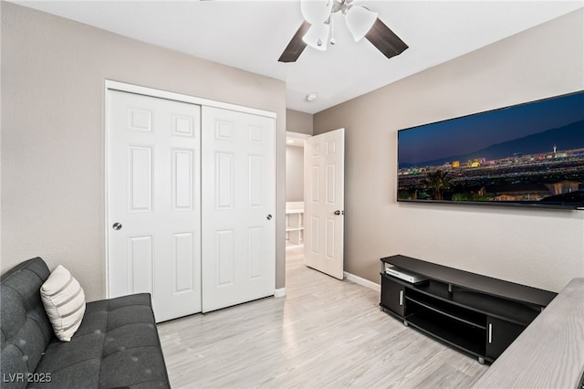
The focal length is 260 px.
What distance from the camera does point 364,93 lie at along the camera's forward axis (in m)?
3.39

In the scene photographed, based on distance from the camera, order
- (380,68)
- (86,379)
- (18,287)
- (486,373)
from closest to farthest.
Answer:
1. (486,373)
2. (86,379)
3. (18,287)
4. (380,68)

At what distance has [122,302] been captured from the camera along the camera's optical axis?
6.14 feet

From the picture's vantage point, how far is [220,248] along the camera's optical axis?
2.73m

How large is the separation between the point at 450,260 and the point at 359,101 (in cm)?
222

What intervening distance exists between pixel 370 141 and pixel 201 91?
2091mm

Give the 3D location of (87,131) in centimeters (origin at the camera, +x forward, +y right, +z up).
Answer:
(206, -164, 51)

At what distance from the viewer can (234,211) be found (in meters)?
2.81

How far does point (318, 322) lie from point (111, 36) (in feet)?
10.2

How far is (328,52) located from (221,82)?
113 centimetres

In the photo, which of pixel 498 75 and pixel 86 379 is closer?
pixel 86 379

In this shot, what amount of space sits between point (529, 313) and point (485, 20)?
2140 millimetres

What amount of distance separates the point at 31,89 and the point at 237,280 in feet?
7.72

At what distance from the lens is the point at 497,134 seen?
2146 mm

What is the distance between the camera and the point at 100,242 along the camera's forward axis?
213 cm

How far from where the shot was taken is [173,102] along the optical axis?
96.6 inches

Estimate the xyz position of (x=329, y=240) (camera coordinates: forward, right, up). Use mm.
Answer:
(3754, 551, -671)

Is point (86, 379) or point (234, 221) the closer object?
point (86, 379)

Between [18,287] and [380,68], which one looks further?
[380,68]

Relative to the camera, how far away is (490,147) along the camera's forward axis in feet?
7.20

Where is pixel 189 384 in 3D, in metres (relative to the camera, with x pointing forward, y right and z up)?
(1.68, -0.67, -1.24)

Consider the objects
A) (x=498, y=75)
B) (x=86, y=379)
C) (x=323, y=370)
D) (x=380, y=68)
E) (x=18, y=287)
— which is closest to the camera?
(x=86, y=379)

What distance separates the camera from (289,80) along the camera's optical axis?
10.1ft
